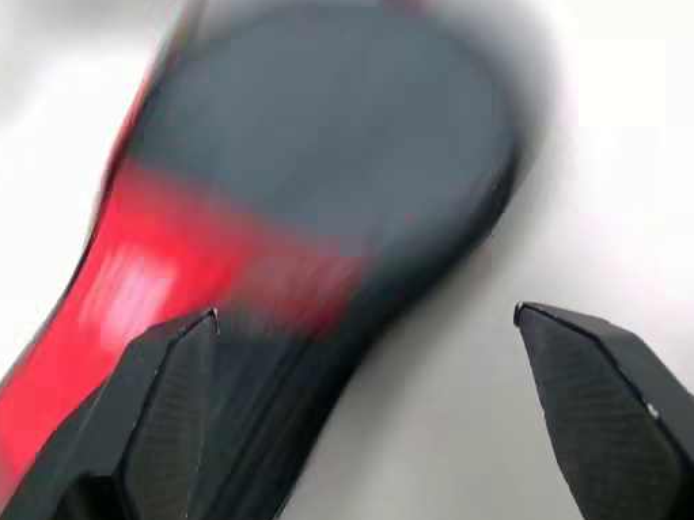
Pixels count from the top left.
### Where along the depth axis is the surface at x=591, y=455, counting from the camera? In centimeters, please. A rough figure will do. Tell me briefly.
8 cm from the camera.

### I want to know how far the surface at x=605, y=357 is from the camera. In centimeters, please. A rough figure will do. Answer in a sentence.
It's roughly 8 cm from the lens.

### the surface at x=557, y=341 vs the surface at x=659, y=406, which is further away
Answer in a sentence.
I think the surface at x=557, y=341.

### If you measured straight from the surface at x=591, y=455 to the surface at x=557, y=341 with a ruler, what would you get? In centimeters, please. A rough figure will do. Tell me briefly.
Just about 2 cm.

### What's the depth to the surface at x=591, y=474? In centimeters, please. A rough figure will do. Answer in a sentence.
I'd say 8 cm.

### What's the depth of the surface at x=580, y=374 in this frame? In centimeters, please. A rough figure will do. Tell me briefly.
Around 8 cm.

